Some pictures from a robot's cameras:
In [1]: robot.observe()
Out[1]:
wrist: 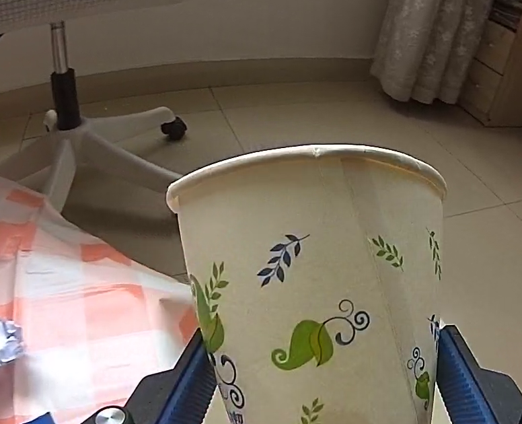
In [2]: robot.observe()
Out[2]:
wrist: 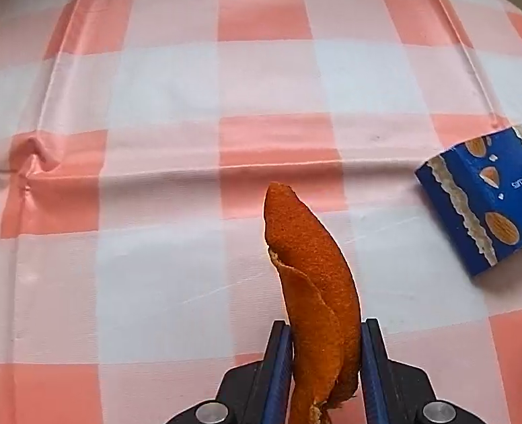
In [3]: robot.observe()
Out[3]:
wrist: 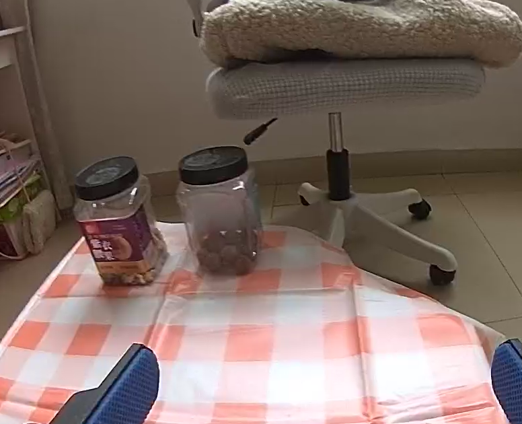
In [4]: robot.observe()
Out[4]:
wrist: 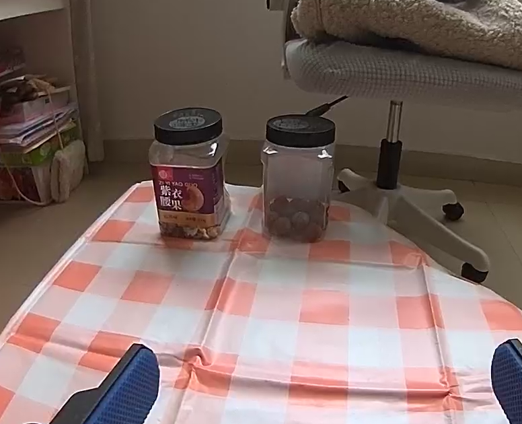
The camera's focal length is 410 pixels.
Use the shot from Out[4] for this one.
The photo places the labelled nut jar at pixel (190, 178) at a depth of 54.5 centimetres.
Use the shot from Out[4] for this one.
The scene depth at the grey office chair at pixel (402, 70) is 56.8 centimetres.
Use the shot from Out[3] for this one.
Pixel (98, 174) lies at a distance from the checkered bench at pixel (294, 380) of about 37.2 centimetres.
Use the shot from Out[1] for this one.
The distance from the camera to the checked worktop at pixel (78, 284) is 35.3 centimetres.
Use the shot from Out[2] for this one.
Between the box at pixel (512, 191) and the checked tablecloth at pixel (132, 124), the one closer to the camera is the box.
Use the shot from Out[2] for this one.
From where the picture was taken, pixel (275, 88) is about 21.0 centimetres away.
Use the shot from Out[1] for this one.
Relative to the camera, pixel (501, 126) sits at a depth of 133.6 centimetres.
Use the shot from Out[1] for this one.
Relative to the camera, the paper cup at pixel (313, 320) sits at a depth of 8.7 centimetres.
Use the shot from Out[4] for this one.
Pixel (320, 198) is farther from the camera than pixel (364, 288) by 7.6 centimetres.
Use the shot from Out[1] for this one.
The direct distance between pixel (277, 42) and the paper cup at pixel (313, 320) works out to 136.1 centimetres.
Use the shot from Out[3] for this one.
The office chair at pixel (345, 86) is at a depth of 57.4 centimetres.
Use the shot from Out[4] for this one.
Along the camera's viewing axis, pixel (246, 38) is 130.9 centimetres out.
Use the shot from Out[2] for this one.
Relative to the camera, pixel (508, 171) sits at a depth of 16.8 centimetres.
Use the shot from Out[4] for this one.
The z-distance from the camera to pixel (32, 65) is 132.9 centimetres.
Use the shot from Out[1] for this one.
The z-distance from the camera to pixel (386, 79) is 127.1 centimetres.
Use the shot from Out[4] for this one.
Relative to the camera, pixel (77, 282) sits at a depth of 51.2 centimetres.
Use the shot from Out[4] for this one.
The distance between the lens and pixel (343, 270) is 52.3 centimetres.
